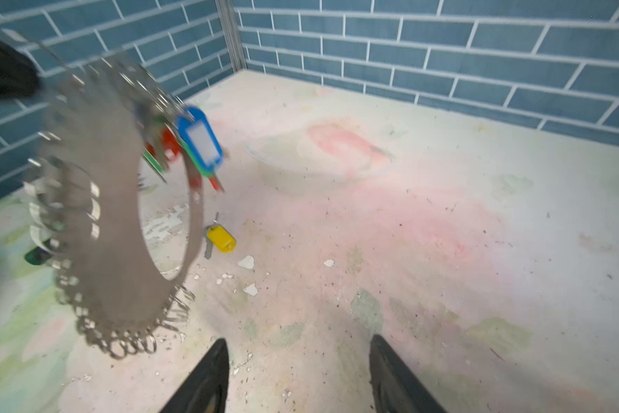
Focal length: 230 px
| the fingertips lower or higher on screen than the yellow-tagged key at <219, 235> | lower |
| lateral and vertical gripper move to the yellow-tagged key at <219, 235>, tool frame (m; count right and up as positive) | [-0.10, -0.08] |
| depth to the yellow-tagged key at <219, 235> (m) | 0.31 |
